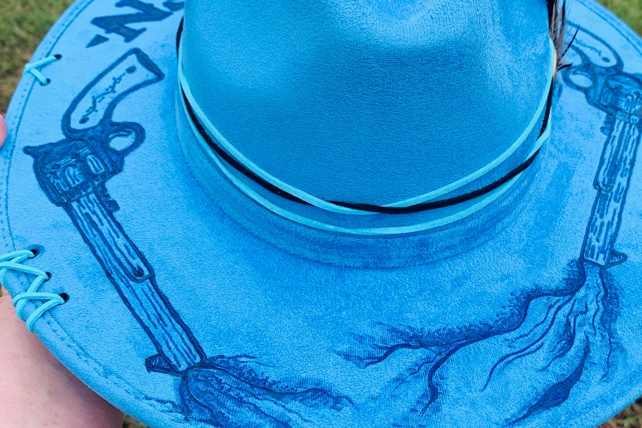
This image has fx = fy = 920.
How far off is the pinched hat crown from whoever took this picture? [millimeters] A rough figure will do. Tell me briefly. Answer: Estimated at 362 mm.
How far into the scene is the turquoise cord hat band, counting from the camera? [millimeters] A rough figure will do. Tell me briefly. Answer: 402 mm from the camera.
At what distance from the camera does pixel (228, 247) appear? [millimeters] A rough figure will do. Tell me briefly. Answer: 432 mm or so.
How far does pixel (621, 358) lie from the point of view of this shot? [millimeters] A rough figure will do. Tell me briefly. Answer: Around 424 mm.
